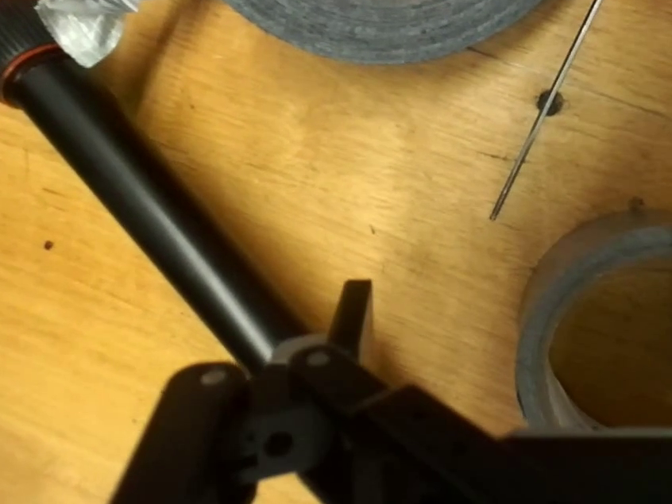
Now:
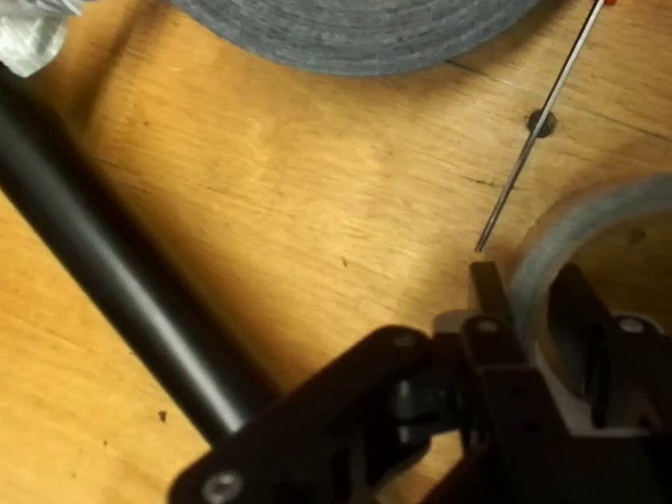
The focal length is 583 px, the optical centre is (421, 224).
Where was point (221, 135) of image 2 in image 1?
[259, 116]
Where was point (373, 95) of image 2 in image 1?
[397, 79]
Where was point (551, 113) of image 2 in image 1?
[559, 94]
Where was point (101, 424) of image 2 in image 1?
[158, 375]
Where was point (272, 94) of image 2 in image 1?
[305, 78]
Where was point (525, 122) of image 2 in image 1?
[535, 102]
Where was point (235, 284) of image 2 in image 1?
[275, 251]
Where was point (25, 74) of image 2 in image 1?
[89, 64]
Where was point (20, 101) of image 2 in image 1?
[85, 90]
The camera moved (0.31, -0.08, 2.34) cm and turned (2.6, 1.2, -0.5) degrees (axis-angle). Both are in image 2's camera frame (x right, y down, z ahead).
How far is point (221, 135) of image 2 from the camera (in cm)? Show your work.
Match in image 1: (259, 116)
Lens distortion: small
Without the rotation = (259, 116) rotated by (-2.6, -1.2, 0.5) degrees = (248, 141)
Disparity in x = 248 - 221 = 27 px
Pixels from centre = 248 - 421 = -173 px
Depth = (focal length * move right - pixels from centre * move ahead) / disparity = (583 * 0.31 - (-173) * 2.34) / 27 = (180.73 - (-404.82)) / 27 = 585.55 / 27 = 21.7 cm
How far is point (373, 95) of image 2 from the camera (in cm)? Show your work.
Match in image 1: (397, 79)
Lens distortion: small
Without the rotation = (397, 79) rotated by (-2.6, -1.2, 0.5) degrees = (386, 106)
Disparity in x = 386 - 373 = 13 px
Pixels from centre = 386 - 421 = -35 px
Depth = (focal length * move right - pixels from centre * move ahead) / disparity = (583 * 0.31 - (-35) * 2.34) / 13 = (180.73 - (-81.9)) / 13 = 262.63 / 13 = 20.2 cm
